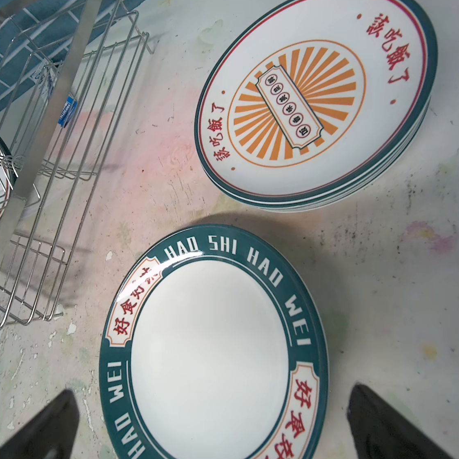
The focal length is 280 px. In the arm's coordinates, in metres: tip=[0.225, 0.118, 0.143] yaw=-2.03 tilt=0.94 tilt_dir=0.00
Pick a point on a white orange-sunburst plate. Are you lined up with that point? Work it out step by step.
White orange-sunburst plate: at (316, 37)
Where the gripper would land if lowered vertically: (293, 376)
Error right in the picture ≈ 0.049 m
Error up in the picture ≈ 0.248 m
Picture right, in the arm's axes = (cos(yaw), sin(yaw)) = (cos(-2.03), sin(-2.03)) = (-0.443, -0.896)
Picture up, in the arm's axes = (-sin(yaw), cos(yaw)) = (0.896, -0.443)
Move = error right × picture right + error up × picture up = 0.049 × (-0.443, -0.896) + 0.248 × (0.896, -0.443) = (0.201, -0.154) m
Goal = tip + move = (0.225, 0.118) + (0.201, -0.154) = (0.426, -0.036) m
Length of the move = √(0.201² + (-0.154)²) = 0.253 m
Lined up (within 0.02 m)? 0.253 ≥ 0.02, so no
